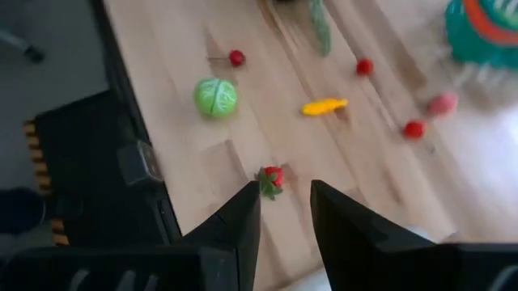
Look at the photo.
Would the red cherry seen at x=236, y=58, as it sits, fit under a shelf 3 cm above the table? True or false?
true

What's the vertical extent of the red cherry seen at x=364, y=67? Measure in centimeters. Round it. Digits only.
2

